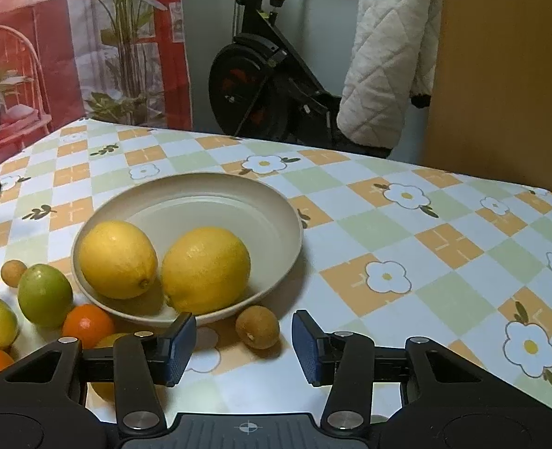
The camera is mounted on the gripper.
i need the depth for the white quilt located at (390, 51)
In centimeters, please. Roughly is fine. 66 cm.
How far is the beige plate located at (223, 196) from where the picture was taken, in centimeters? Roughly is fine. 35 cm.
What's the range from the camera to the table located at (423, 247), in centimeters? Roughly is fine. 31 cm.
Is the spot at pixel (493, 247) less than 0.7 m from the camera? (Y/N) Y.
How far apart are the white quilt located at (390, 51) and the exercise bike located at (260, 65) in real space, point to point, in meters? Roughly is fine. 0.63 m.
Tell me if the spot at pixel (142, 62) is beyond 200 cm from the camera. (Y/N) N.
